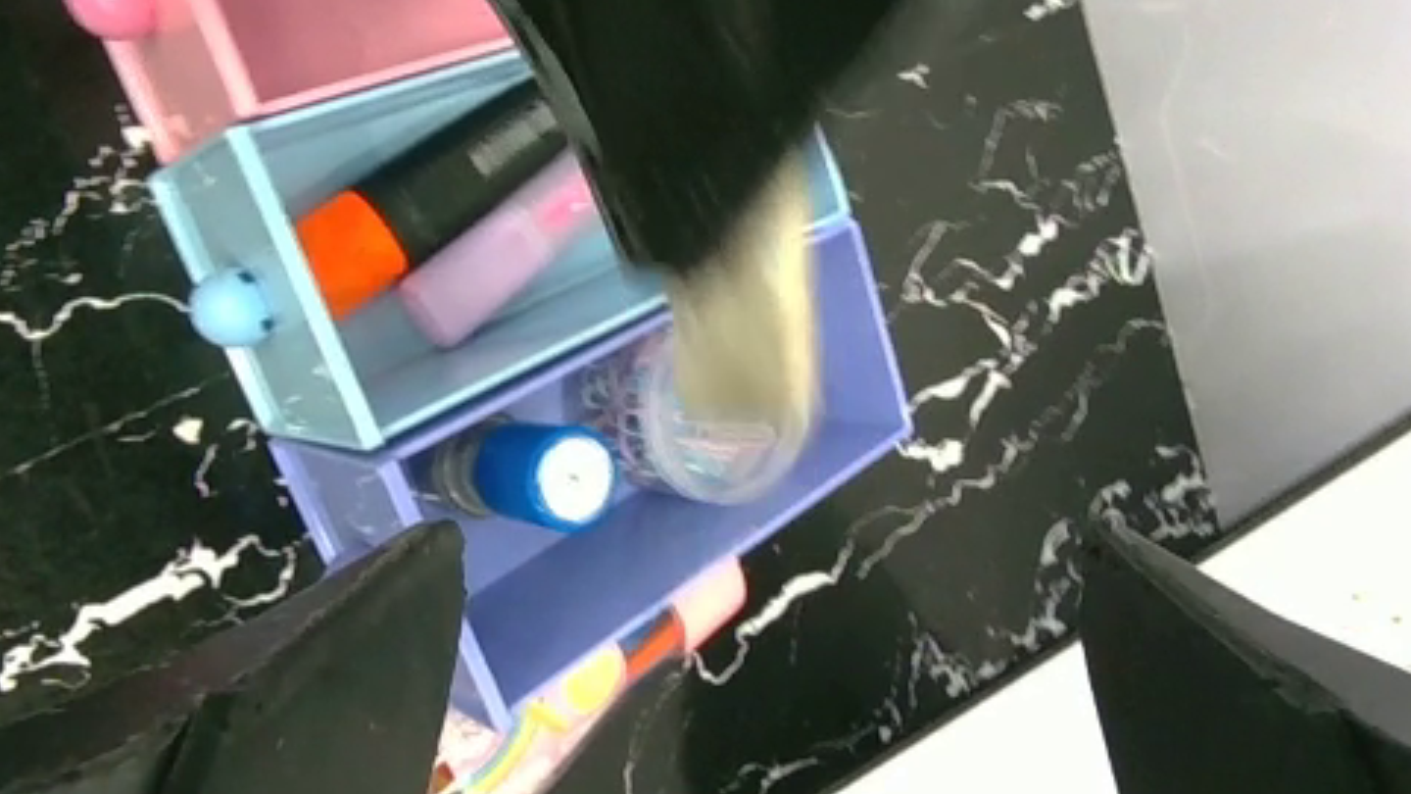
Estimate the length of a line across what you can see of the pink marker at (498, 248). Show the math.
Physical size ≈ 2.2 cm
Endpoints: (479, 223), (526, 283)
Apparent size = √((526 - 479)² + (283 - 223)²) = 76 px
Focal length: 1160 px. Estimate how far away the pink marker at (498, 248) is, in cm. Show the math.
Depth = focal length × physical size / apparent size = 1160 × 2.2 / 76 = 33.6 cm
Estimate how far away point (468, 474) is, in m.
0.31
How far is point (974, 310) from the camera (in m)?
0.51
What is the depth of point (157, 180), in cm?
29.3
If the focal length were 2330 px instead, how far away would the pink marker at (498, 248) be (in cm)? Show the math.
Depth = focal length × physical size / apparent size = 2330 × 2.2 / 76 = 67.4 cm
